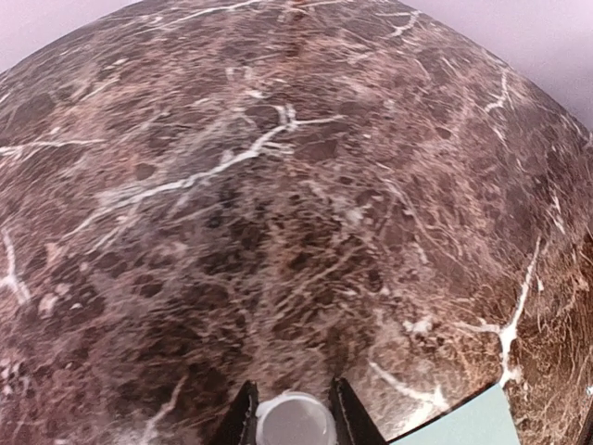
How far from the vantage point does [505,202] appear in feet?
0.725

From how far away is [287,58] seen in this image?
0.948ft

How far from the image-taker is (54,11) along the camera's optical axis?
299 mm

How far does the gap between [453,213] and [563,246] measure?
12.4cm

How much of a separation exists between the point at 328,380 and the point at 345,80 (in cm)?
25.3

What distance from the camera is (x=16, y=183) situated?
0.627ft

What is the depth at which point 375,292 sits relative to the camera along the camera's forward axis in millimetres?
176

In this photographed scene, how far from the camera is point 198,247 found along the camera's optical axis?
7.11 inches

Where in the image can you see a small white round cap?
[294,421]

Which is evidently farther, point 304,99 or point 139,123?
point 304,99

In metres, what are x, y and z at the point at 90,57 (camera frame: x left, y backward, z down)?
(0.229, -0.282, -0.192)

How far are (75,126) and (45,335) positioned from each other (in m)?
0.176

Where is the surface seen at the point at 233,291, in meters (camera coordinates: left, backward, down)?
(0.030, -0.169, 0.037)

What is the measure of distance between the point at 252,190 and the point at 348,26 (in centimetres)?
28.7

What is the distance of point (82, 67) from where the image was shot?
0.893 ft

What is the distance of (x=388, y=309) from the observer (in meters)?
0.171

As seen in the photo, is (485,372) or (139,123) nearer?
(485,372)

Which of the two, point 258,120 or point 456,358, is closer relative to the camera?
point 456,358
